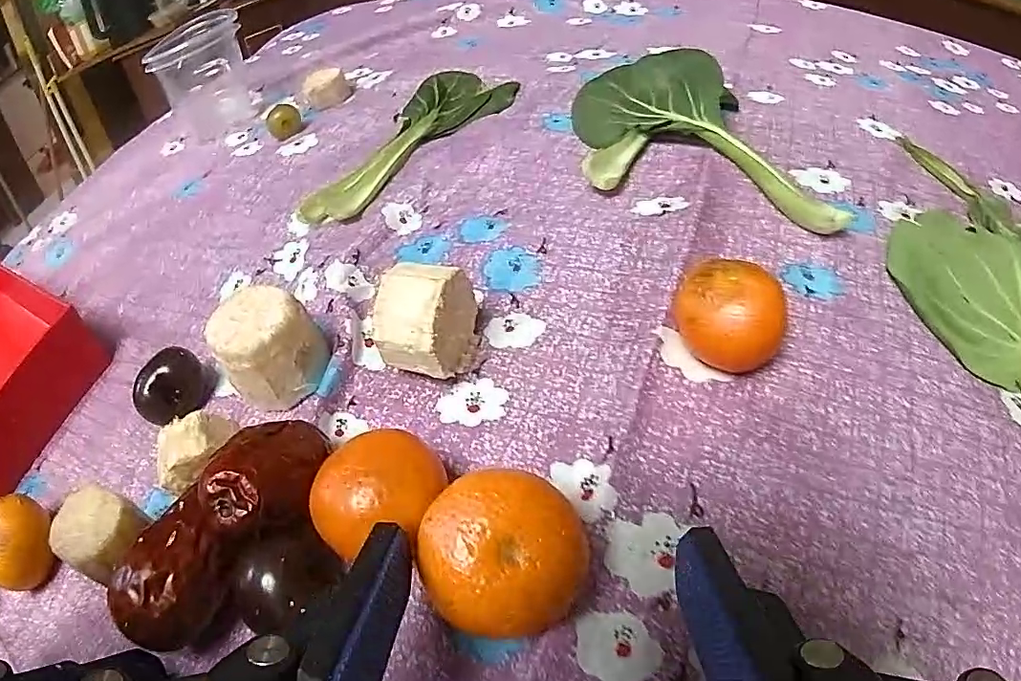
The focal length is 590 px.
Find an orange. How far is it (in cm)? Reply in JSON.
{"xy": [503, 554], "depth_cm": 11.2}
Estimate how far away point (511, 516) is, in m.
0.115
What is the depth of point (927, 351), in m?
0.166
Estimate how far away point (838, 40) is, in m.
0.363
